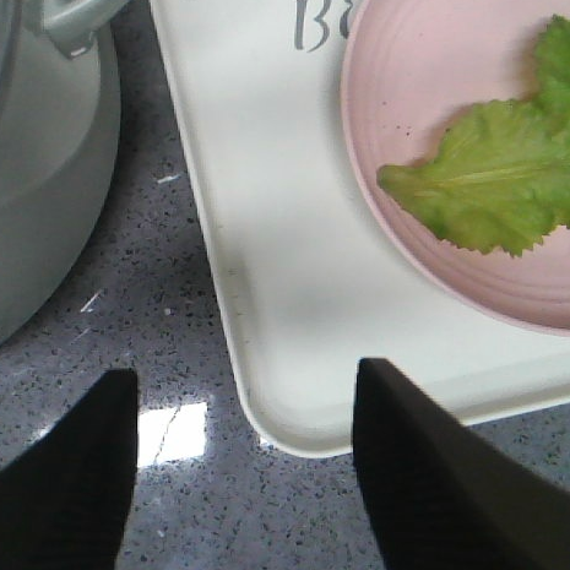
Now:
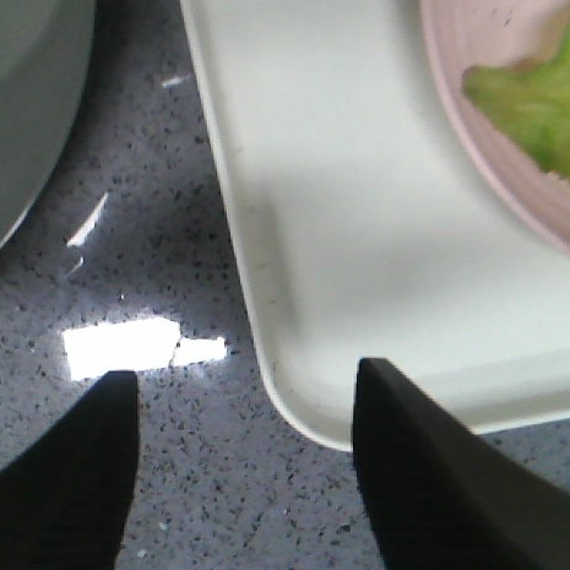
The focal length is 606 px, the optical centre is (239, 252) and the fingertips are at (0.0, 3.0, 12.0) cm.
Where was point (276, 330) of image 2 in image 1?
[250, 363]
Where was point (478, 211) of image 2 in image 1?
[391, 269]
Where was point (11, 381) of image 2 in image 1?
[42, 413]
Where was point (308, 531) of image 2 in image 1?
[278, 533]
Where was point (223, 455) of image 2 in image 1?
[210, 470]
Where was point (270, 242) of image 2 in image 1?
[244, 296]
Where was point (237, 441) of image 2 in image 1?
[220, 458]
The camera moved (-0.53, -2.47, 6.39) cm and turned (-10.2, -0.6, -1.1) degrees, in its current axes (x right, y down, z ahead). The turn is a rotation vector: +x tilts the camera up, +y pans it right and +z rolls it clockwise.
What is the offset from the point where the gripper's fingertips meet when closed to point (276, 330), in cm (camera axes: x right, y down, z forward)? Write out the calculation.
In image 1: (250, 363)
Lens distortion: small
Without the rotation = (250, 363) rotated by (10.2, 0.6, 1.1) degrees = (255, 254)
Shift in y = 254 - 330 = -76 px
Pixels from centre = 254 - 252 = 2 px
Depth = (focal length * move down - pixels from centre * move ahead) / shift = (606 * (-2.47) - 2 * 6.39) / (-76) = (-1496.82 - 12.78) / (-76) = -1509.6 / (-76) = 19.9 cm
Right of the camera = (x - centre x) * depth / focal length = (276 - 239) * 19.9 / 606 = 1.2 cm
Down from the camera = (y - centre y) * depth / focal length = (330 - 252) * 19.9 / 606 = 2.6 cm
Offset = (right, down, depth) - fingertips = (1.2, 2.6, 19.9) - (0.0, 3.0, 12.0) = (1.2, -0.4, 7.9) cm
Between the fingers? no
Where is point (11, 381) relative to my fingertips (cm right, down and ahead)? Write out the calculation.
In image 1: (42, 413)
Lens distortion: small
Without the rotation = (42, 413) rotated by (10.2, 0.6, 1.1) degrees = (53, 298)
Shift in y = 298 - 381 = -83 px
Pixels from centre = 298 - 252 = 46 px
Depth = (focal length * move down - pixels from centre * move ahead) / shift = (606 * (-2.47) - 46 * 6.39) / (-83) = (-1496.82 - 293.94) / (-83) = -1790.76 / (-83) = 21.6 cm
Right of the camera = (x - centre x) * depth / focal length = (11 - 239) * 21.6 / 606 = -8.1 cm
Down from the camera = (y - centre y) * depth / focal length = (381 - 252) * 21.6 / 606 = 4.6 cm
Offset = (right, down, depth) - fingertips = (-8.1, 4.6, 21.6) - (0.0, 3.0, 12.0) = (-8.1, 1.6, 9.6) cm
Between the fingers? no
